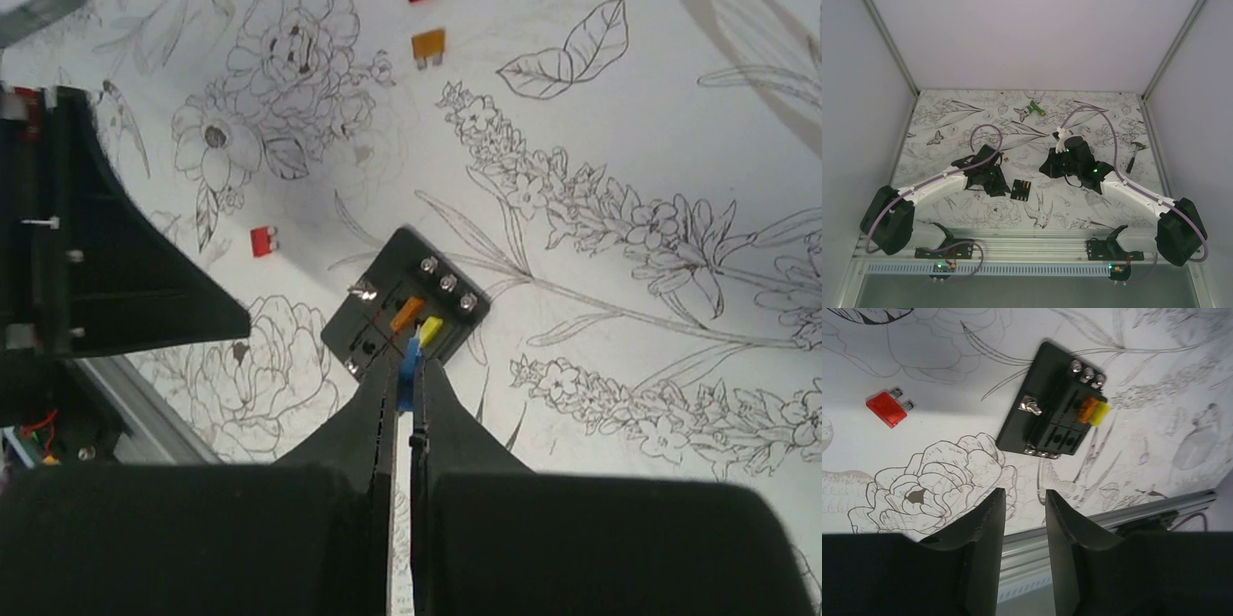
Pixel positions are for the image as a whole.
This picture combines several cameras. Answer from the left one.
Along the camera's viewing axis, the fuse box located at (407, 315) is twenty-seven centimetres out.
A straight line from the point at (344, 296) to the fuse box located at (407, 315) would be seven centimetres long.
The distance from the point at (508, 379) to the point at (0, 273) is twenty-two centimetres.
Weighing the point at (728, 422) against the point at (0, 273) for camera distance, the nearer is the point at (0, 273).
